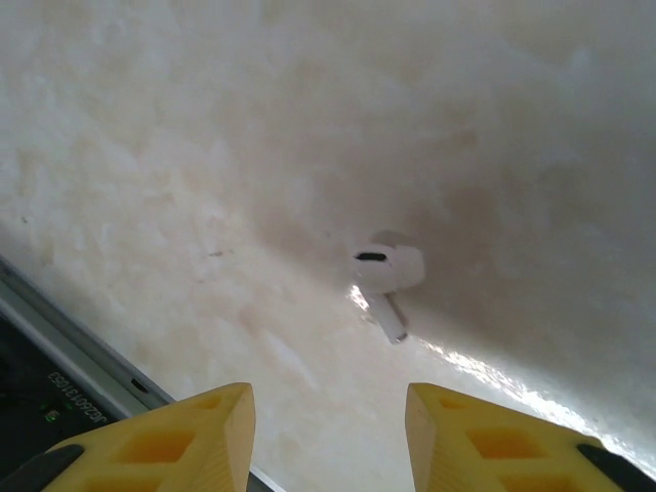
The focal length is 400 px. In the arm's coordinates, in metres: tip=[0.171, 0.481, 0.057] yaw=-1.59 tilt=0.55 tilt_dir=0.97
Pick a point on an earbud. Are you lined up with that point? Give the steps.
Earbud: at (386, 271)
Where the gripper would land: (392, 337)
Error right in the image ≈ -0.002 m
Error up in the image ≈ 0.022 m
Image right, in the arm's axes = (cos(yaw), sin(yaw)) = (cos(-1.59), sin(-1.59)) = (-0.019, -1.000)
Image up, in the arm's axes = (-sin(yaw), cos(yaw)) = (1.000, -0.019)
Move = error right × image right + error up × image up = -0.002 × (-0.019, -1.000) + 0.022 × (1.000, -0.019) = (0.022, 0.002) m
New position = tip + move = (0.171, 0.481) + (0.022, 0.002) = (0.193, 0.483) m
Distance to move = √(0.022² + 0.002²) = 0.022 m
Lined up (within 0.02 m)? 0.022 ≥ 0.02, so no
